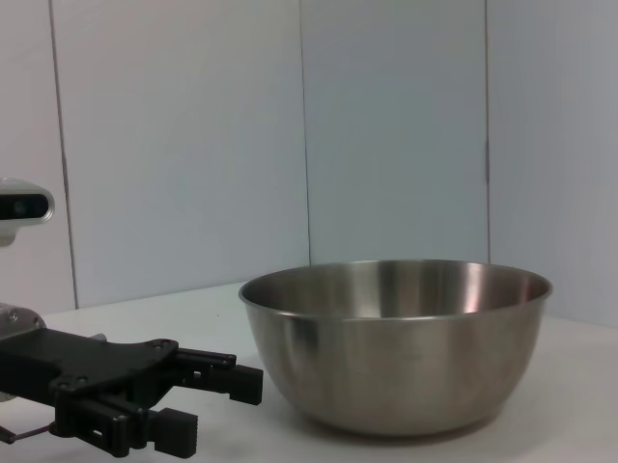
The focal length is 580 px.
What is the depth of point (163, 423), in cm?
27.7
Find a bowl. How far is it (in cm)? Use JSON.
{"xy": [380, 347], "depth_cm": 33.3}
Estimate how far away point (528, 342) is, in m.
0.36
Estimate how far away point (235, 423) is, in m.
0.41
